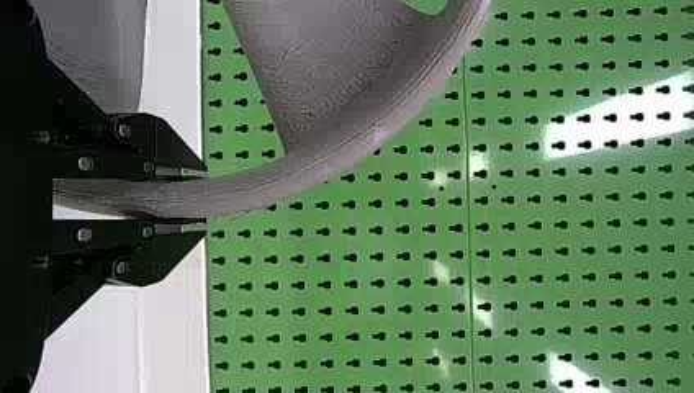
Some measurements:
From where the picture was taken, the spot at pixel column 509, row 221 is about 64 cm away.
The camera is separated from the spot at pixel column 506, row 256 by 64 cm.
Measured in 3D, the distance from the spot at pixel column 509, row 221 to the spot at pixel column 506, row 256 is 6 cm.
The camera depth at the spot at pixel column 614, row 81 is 60 cm.
The actual distance between the spot at pixel column 601, row 269 and the spot at pixel column 337, row 285 is close to 47 cm.
Seen from the camera, the spot at pixel column 660, row 357 lies at a depth of 61 cm.
